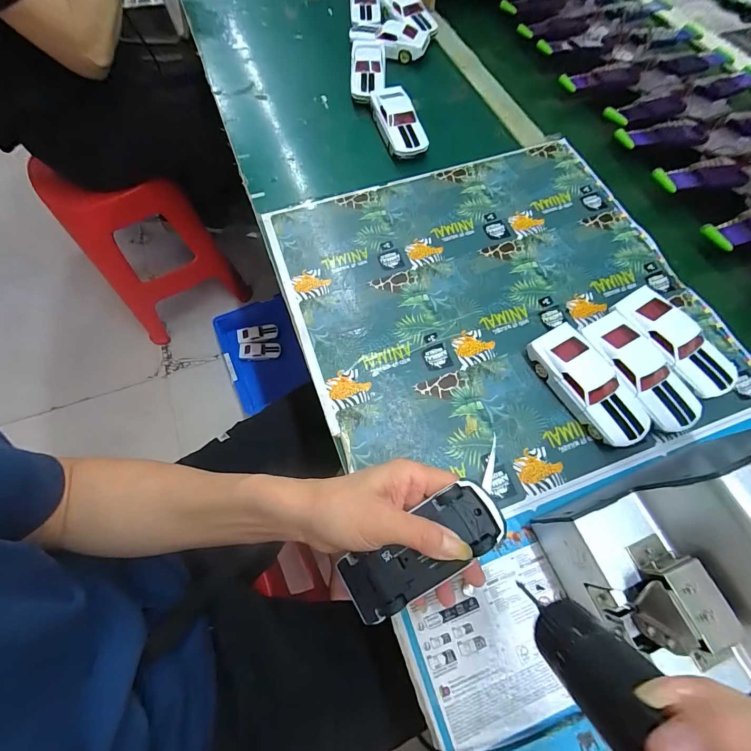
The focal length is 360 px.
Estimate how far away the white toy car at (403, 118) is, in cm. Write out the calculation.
Opposite edges: (382, 89), (413, 157)
Real span ≈ 10.8 cm
Span in pixels = √((413 - 382)² + (157 - 89)²) = 75 px
Distance = focal length × real span / span in pixels = 360 × 10.8 / 75 = 51.8 cm
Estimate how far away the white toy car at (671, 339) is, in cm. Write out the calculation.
Opposite edges: (633, 291), (728, 392)
Real span ≈ 14.6 cm
Span in pixels = √((728 - 633)² + (392 - 291)²) = 139 px
Distance = focal length × real span / span in pixels = 360 × 14.6 / 139 = 37.8 cm
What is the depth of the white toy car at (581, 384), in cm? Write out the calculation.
Opposite edges: (543, 334), (640, 442)
Real span ≈ 14.4 cm
Span in pixels = √((640 - 543)² + (442 - 334)²) = 145 px
Distance = focal length × real span / span in pixels = 360 × 14.4 / 145 = 35.8 cm
